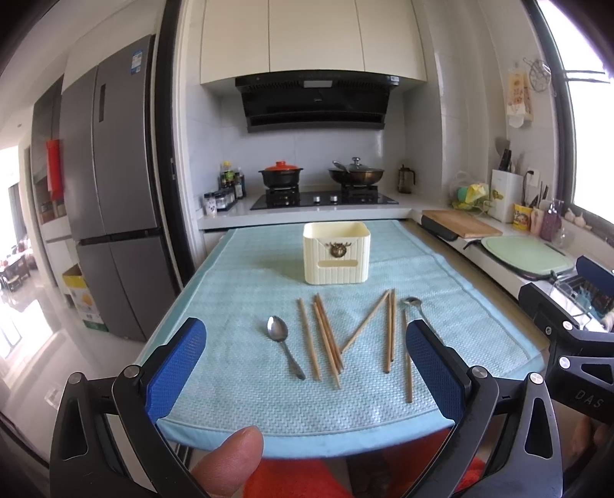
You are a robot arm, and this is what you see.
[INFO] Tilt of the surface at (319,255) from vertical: 1 degree
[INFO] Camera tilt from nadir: 67 degrees
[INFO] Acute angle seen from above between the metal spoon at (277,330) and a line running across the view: 59 degrees
